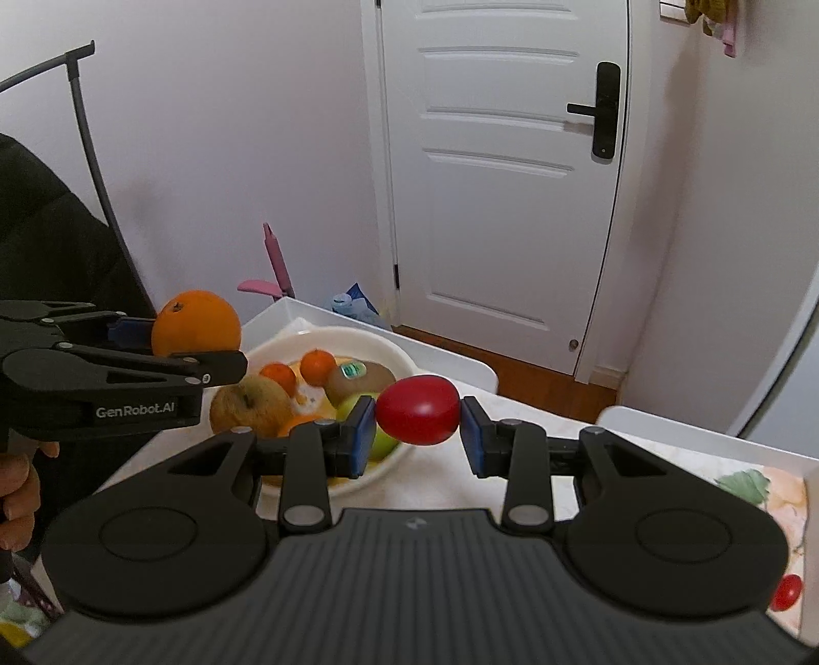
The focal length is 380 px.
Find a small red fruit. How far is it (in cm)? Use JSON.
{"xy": [419, 409], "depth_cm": 12.9}
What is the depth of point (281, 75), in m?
0.826
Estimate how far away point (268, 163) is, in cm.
90.3
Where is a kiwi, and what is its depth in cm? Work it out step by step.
Position in the image: (353, 377)
Edge pixels: (325, 390), (387, 368)
Size in the image = sqrt((387 - 325)^2 + (390 - 368)^2) = 66 px
Physical size: about 6.0 cm
Distance = focal length * physical size / size in the image = 380 * 6.0 / 66 = 34.5 cm
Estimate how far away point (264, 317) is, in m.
0.429
